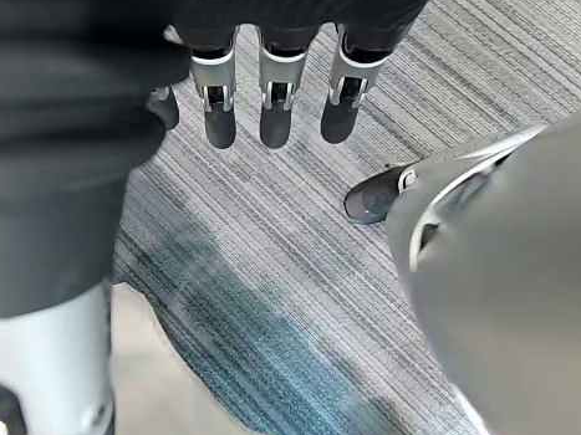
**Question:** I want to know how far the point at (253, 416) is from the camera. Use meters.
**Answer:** It's 0.592 meters away.

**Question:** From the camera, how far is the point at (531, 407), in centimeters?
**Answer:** It's about 15.4 centimeters away.

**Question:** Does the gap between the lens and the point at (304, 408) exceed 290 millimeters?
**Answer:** yep

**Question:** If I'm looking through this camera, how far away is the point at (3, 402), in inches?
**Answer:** About 2.4 inches from the camera.

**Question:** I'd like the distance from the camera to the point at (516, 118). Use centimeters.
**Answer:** Approximately 59.2 centimeters.

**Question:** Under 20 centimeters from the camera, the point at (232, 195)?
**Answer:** nope

